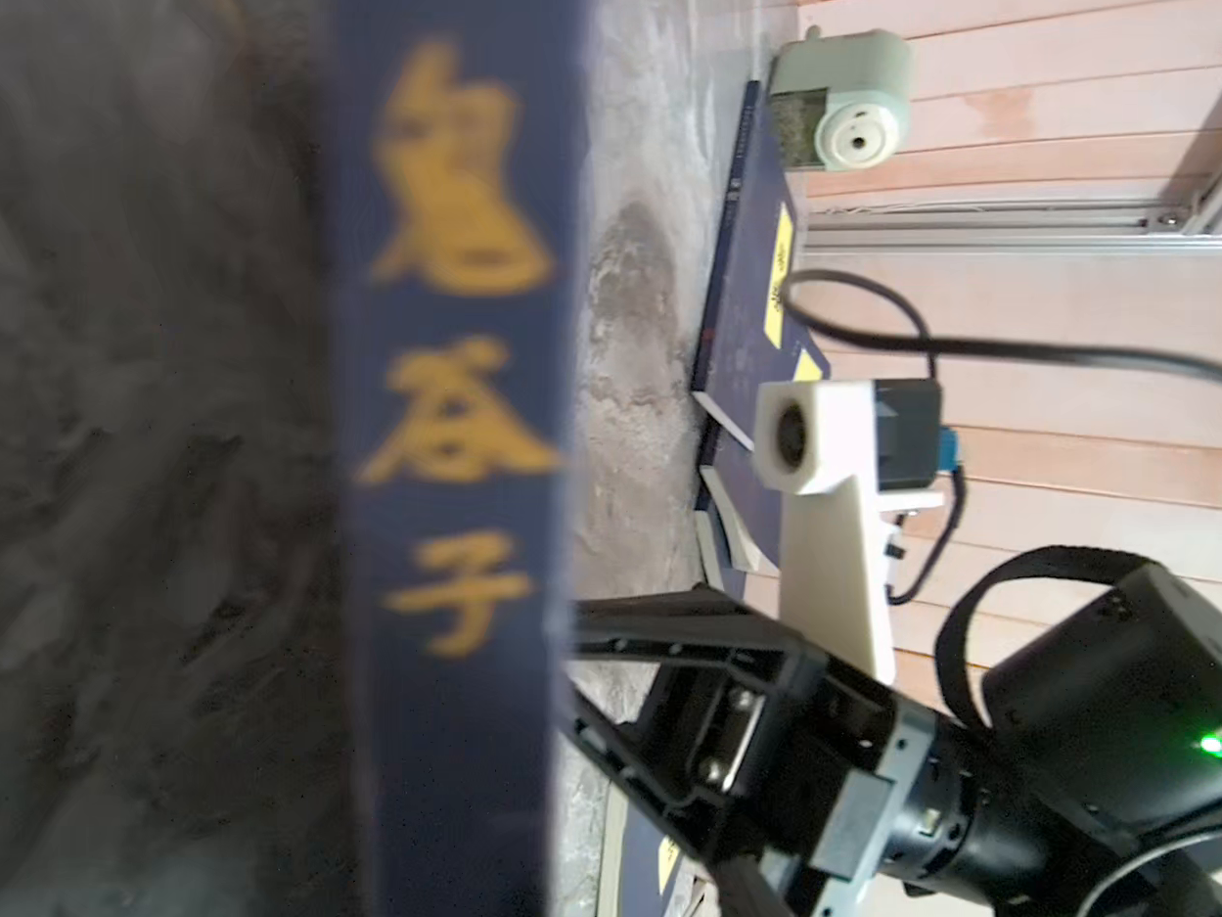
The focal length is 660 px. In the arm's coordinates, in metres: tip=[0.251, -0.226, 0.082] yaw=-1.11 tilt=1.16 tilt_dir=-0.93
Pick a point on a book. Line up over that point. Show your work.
Book: at (756, 347)
Going straight down, the gripper lands at: (239, 766)
Offset right in the picture ≈ 0.383 m
Offset up in the picture ≈ 0.049 m
Picture right, in the arm's axes = (cos(yaw), sin(yaw)) = (cos(-1.11), sin(-1.11)) = (0.445, -0.896)
Picture up, in the arm's axes = (-sin(yaw), cos(yaw)) = (0.896, 0.445)
Move = offset right * picture right + offset up * picture up = 0.383 * (0.445, -0.896) + 0.049 * (0.896, 0.445) = (0.214, -0.321) m
Target = tip + move = (0.251, -0.226) + (0.214, -0.321) = (0.465, -0.547) m
Distance to move = sqrt(0.214^2 + (-0.321)^2) = 0.386 m
Already lined up (within 0.02 m)? 0.386 >= 0.02, so no
